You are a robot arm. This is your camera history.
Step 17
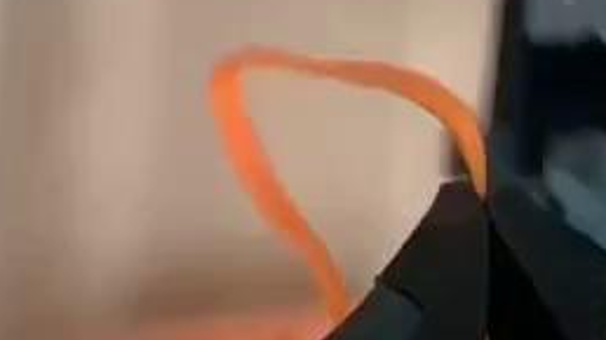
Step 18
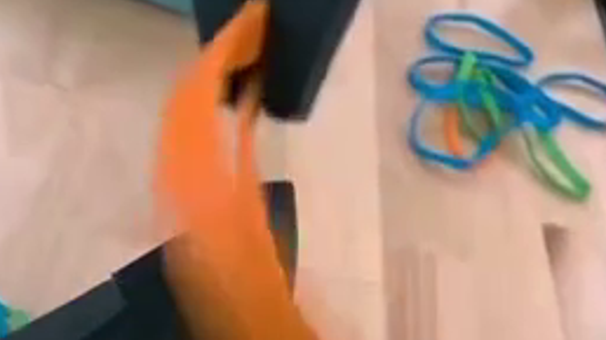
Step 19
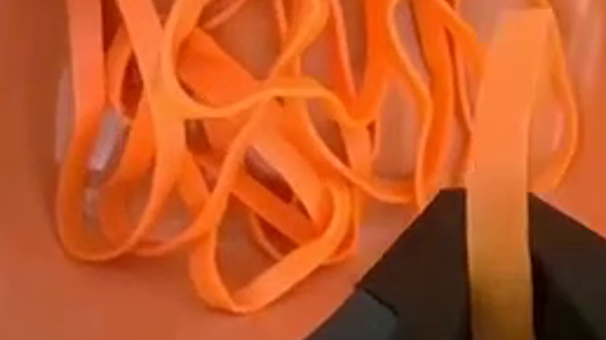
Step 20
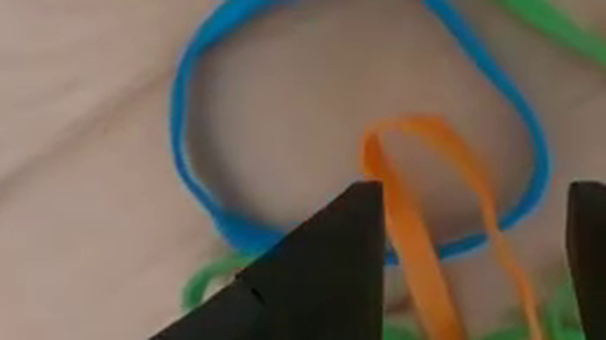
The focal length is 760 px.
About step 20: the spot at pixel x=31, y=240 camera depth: 15 cm
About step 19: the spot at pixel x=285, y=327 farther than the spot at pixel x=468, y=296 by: 9 cm
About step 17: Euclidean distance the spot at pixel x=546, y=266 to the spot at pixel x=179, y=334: 17 cm
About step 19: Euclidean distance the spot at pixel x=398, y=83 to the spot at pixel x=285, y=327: 6 cm
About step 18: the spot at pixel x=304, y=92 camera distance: 9 cm
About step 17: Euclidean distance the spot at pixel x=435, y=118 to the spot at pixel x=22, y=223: 15 cm
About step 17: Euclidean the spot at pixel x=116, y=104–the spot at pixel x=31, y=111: 2 cm
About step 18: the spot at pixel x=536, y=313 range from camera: 36 cm
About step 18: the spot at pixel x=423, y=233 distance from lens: 36 cm
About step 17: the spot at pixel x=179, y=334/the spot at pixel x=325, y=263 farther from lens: the spot at pixel x=325, y=263
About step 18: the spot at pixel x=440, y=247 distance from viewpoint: 36 cm
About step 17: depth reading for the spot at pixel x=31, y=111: 22 cm
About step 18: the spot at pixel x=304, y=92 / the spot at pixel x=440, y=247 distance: 28 cm
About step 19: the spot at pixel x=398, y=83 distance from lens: 17 cm
